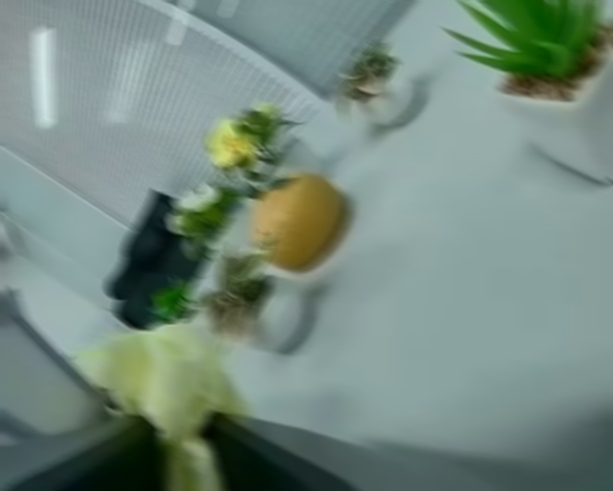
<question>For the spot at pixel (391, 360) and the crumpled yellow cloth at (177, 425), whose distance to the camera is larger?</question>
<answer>spot at pixel (391, 360)</answer>
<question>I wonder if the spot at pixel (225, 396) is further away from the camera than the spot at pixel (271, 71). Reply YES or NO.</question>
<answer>NO.</answer>
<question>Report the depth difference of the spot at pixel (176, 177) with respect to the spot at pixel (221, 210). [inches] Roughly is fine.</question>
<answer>25</answer>
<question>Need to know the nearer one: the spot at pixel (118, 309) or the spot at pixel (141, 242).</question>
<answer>spot at pixel (141, 242)</answer>
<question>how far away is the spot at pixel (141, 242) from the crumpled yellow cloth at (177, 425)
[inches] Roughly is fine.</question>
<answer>44</answer>
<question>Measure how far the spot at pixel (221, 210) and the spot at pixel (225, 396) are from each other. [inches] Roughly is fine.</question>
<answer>14</answer>
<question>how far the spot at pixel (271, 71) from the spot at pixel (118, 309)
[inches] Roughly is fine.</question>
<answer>62</answer>
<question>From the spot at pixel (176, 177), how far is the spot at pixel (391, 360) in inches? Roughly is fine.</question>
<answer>43</answer>
